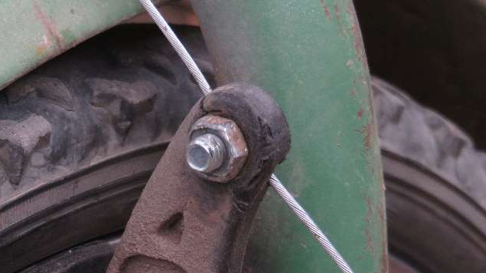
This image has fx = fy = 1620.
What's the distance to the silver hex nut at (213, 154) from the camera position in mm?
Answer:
269
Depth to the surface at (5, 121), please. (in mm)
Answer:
294
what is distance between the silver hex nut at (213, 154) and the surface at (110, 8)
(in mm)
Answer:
46
